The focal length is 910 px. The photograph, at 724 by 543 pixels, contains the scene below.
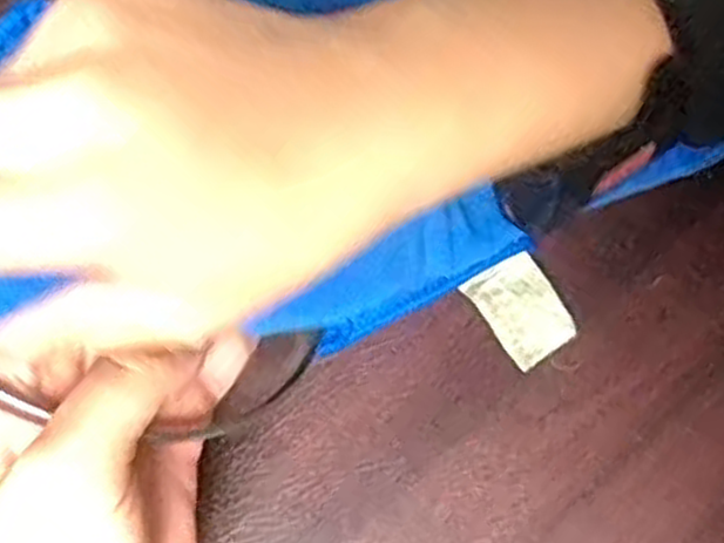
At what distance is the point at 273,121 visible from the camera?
201 mm

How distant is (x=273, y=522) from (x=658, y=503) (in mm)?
138

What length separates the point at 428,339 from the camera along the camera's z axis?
1.129 feet

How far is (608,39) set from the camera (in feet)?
0.74

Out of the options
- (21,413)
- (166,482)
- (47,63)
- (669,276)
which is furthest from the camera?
(669,276)

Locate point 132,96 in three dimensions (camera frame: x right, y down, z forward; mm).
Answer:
(-47, -36, 186)

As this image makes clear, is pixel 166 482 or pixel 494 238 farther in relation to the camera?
pixel 494 238

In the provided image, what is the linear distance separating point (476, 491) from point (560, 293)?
0.08 m

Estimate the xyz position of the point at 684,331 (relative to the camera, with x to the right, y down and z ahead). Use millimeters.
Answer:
(126, 23, 350)

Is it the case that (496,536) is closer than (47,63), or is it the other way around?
(47,63)

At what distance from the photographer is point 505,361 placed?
0.34m

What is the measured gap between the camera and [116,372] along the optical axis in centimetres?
22.0

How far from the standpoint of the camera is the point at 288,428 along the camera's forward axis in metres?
0.33

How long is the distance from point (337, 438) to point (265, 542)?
0.04 m

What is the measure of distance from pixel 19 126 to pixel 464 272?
0.18m

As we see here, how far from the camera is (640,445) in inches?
13.09

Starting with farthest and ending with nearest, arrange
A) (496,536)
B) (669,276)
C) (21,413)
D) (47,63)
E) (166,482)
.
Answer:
1. (669,276)
2. (496,536)
3. (166,482)
4. (21,413)
5. (47,63)

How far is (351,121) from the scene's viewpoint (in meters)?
0.21

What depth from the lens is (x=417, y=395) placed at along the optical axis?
0.34 metres

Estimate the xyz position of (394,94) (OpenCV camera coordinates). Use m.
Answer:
(0.008, -0.042, 0.213)

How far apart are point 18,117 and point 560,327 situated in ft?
0.73

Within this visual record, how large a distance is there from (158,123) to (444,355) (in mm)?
182

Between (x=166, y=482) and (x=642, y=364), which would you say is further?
(x=642, y=364)
